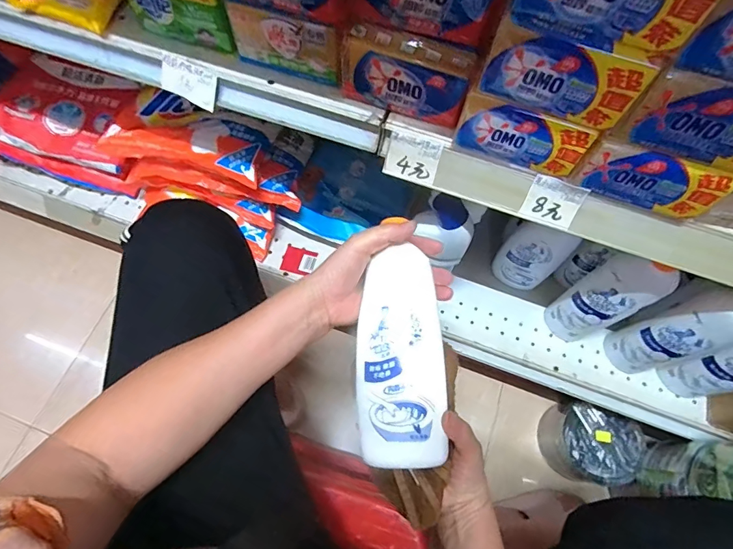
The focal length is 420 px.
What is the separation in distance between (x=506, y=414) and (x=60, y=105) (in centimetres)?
96.8

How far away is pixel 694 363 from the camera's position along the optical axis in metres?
0.57

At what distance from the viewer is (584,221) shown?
441 millimetres

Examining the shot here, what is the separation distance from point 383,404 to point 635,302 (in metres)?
0.35

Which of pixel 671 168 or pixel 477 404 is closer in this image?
pixel 671 168

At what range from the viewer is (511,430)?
783mm

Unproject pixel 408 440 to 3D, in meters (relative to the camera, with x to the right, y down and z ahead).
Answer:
(0.036, 0.143, 0.358)

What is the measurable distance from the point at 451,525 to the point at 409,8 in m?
0.46

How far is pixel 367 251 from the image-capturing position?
1.264 ft

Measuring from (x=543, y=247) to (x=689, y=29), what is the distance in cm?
35.0

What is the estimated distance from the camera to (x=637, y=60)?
27.4 centimetres

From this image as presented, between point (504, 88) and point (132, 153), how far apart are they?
1.785 ft

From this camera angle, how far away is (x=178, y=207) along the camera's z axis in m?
0.44

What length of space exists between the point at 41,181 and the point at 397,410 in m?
0.82

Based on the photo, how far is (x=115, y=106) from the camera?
2.388ft

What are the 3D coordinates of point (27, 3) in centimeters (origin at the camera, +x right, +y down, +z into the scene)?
(-36.2, -29.0, 44.6)

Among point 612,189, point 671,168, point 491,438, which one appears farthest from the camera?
point 491,438

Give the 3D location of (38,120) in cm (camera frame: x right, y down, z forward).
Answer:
(-56.1, -26.3, 71.2)

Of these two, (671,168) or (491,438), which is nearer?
(671,168)

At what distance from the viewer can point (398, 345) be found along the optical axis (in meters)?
0.38

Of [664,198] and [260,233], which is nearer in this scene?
[664,198]

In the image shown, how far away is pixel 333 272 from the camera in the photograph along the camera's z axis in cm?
38.2

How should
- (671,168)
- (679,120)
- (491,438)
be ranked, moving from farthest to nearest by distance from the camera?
(491,438)
(671,168)
(679,120)
